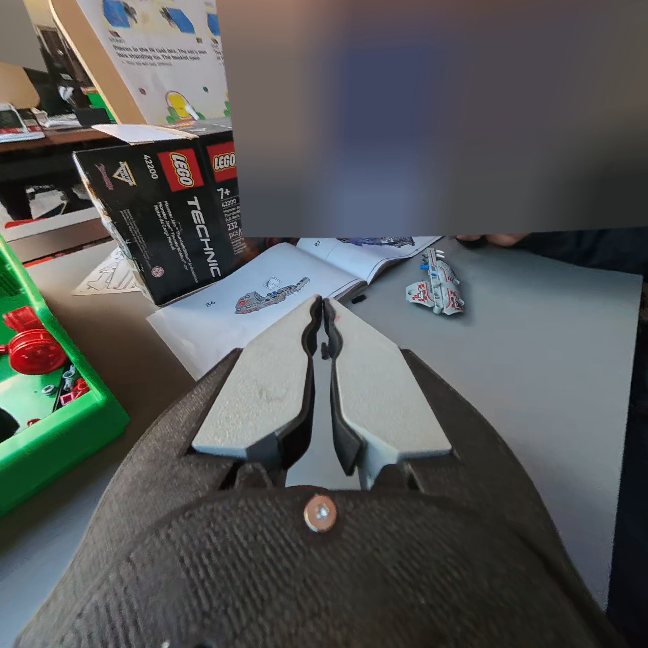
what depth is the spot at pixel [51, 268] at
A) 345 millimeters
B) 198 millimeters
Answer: A) 345 millimeters
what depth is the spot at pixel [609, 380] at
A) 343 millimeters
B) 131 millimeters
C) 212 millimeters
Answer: C) 212 millimeters
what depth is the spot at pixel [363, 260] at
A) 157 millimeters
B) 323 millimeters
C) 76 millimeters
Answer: B) 323 millimeters
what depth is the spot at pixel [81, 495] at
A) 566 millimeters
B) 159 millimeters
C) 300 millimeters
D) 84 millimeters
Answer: B) 159 millimeters
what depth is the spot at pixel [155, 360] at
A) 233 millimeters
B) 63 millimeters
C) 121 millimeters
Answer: A) 233 millimeters
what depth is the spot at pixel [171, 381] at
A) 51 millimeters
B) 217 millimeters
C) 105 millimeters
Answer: B) 217 millimeters
